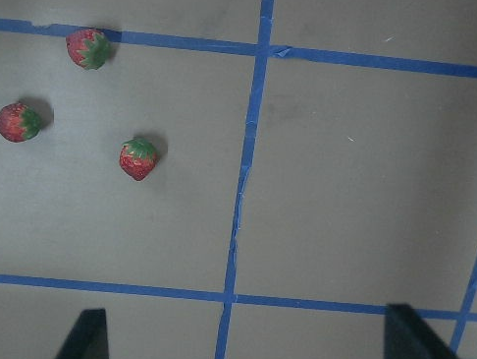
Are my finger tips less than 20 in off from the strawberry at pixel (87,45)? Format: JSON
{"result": true}
